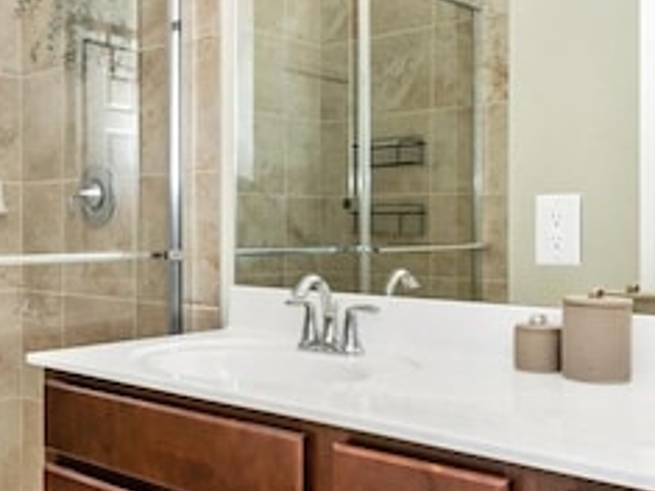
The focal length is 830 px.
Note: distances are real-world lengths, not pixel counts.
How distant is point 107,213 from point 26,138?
15.4 inches

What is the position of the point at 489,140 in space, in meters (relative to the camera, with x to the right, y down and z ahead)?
(0.31, -0.20, 1.66)

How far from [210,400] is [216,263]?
2.68 ft

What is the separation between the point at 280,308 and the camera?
1932 mm

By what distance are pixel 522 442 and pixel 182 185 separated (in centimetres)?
135

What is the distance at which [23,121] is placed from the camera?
7.62ft

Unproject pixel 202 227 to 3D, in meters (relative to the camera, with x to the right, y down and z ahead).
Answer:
(-0.32, -0.05, 2.07)

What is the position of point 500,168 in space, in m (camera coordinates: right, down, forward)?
(0.33, -0.15, 1.65)

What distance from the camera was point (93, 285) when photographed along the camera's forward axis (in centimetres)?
212

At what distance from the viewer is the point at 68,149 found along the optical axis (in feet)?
7.40

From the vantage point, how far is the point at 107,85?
2201mm

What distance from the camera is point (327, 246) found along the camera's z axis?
189 centimetres

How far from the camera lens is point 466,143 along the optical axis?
5.56 feet

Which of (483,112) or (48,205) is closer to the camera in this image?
(483,112)

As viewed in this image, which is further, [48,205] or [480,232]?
[48,205]

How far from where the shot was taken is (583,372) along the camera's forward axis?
135 cm

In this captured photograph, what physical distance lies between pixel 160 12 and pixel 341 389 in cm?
128

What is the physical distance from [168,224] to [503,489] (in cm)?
135

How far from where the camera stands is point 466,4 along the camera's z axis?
5.56 feet

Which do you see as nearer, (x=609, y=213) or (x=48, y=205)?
(x=609, y=213)

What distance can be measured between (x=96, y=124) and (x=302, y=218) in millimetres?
696
